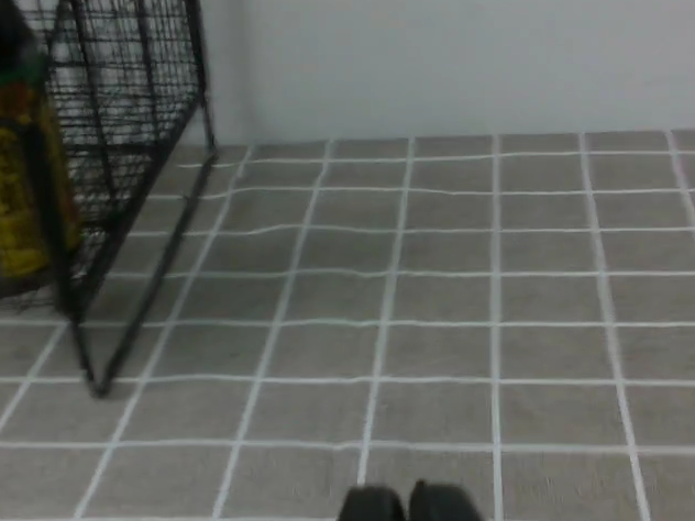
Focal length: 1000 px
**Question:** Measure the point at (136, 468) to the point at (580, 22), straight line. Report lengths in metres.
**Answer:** 0.344

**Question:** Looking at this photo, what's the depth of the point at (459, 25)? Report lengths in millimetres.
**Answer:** 558

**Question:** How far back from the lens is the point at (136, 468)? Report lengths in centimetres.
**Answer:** 36.7

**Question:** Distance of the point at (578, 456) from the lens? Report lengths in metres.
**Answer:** 0.355

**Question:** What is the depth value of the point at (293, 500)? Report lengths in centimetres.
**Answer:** 34.6

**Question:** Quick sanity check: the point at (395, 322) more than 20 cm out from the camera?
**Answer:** Yes.

